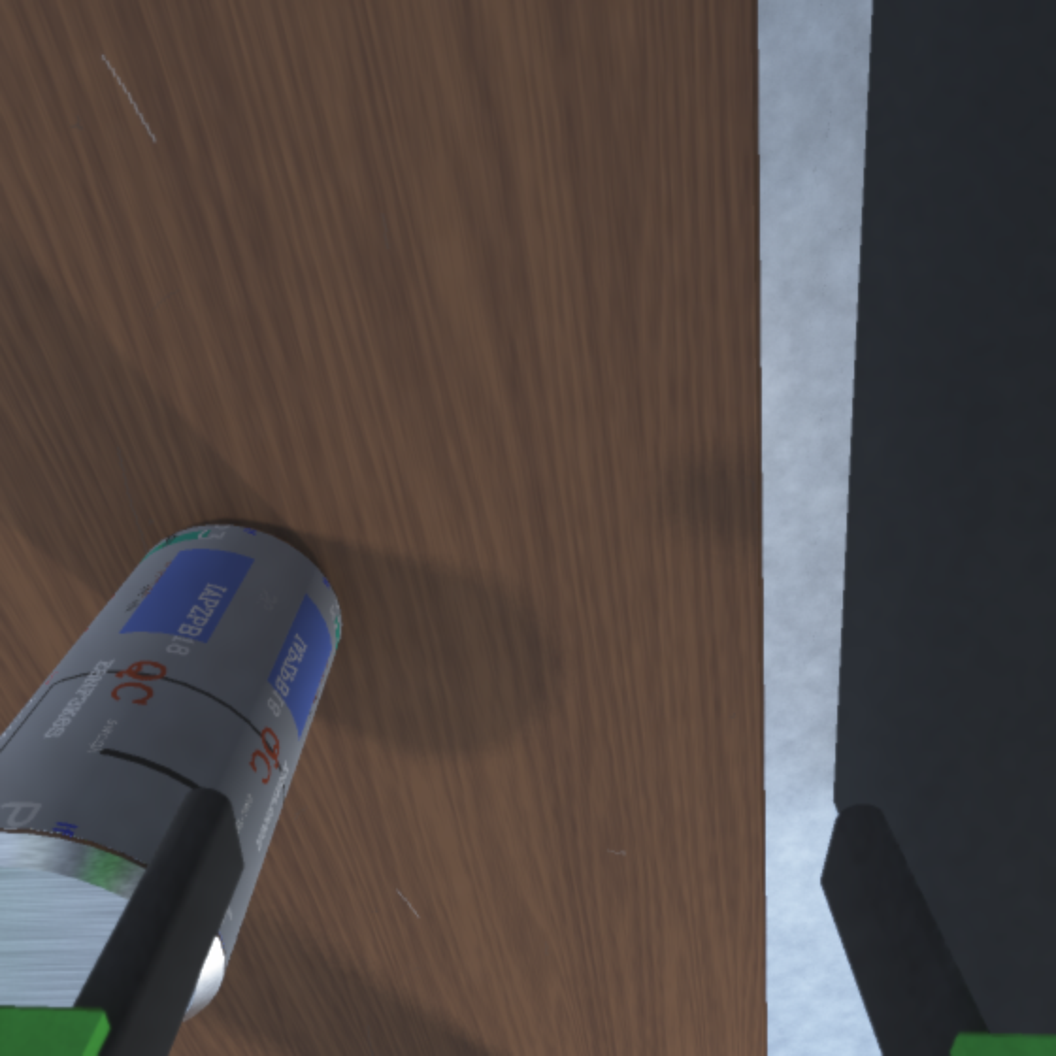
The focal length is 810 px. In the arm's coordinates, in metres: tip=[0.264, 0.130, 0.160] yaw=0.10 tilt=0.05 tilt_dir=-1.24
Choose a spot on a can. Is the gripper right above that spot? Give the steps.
Can: pixel (149, 734)
Where the gripper would land: (534, 452)
Error right in the picture ~ -0.080 m
Error up in the picture ~ -0.026 m
Picture right, in the arm's axes = (cos(yaw), sin(yaw)) = (cos(0.10), sin(0.10)) = (0.995, 0.100)
Picture up, in the arm's axes = (-sin(yaw), cos(yaw)) = (-0.100, 0.995)
Move = error right * picture right + error up * picture up = -0.080 * (0.995, 0.100) + (-0.026) * (-0.100, 0.995) = (-0.077, -0.034) m
Target = tip + move = (0.264, 0.130) + (-0.077, -0.034) = (0.187, 0.096) m
Length of the move = sqrt((-0.077)**2 + (-0.034)**2) = 0.084 m
Lined up (within 0.02 m)? 0.084 >= 0.02, so no
